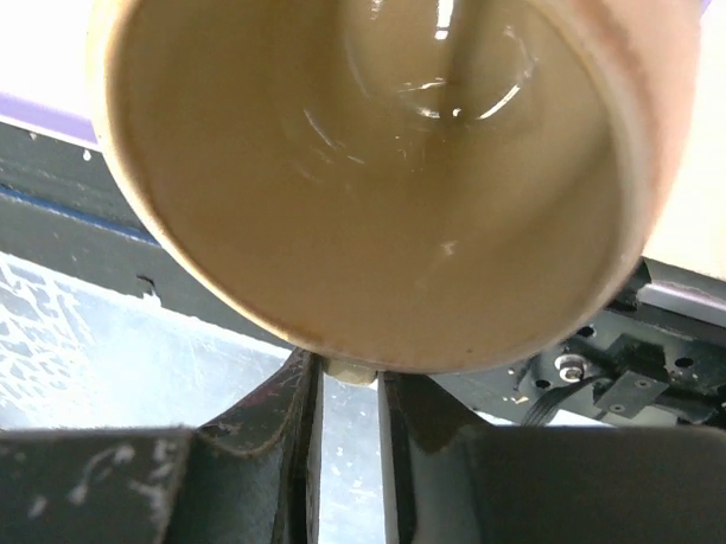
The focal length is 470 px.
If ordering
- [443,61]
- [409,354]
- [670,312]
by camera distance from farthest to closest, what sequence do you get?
[670,312] > [443,61] > [409,354]

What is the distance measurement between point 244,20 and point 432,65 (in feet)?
0.183

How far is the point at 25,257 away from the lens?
0.902 ft

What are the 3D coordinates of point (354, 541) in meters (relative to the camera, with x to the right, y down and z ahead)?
(-0.009, 0.271, 0.462)

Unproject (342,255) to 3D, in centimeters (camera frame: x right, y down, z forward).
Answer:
(-0.5, -0.4, 11.8)

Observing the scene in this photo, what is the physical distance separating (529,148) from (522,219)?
20 millimetres

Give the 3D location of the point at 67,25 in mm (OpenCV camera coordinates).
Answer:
(-105, -88, 166)

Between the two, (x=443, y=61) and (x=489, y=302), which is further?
(x=443, y=61)

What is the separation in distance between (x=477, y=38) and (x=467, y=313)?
7.4 centimetres

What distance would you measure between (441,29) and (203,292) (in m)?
0.177

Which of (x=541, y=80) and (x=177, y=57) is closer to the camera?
(x=177, y=57)

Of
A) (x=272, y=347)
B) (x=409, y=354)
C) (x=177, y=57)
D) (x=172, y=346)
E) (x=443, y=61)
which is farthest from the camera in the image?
(x=172, y=346)

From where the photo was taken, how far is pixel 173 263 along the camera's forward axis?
9.30 inches

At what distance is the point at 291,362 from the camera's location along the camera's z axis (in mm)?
113

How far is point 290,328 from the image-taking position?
0.107m

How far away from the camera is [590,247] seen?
0.083 m

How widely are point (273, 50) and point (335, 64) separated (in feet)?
0.068

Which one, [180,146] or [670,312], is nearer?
[180,146]

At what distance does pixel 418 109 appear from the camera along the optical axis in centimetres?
13.6

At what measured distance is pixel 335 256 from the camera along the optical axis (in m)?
0.117

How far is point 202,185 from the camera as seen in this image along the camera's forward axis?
100 mm

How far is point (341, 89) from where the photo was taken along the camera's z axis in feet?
0.417

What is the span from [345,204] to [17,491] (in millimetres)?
101
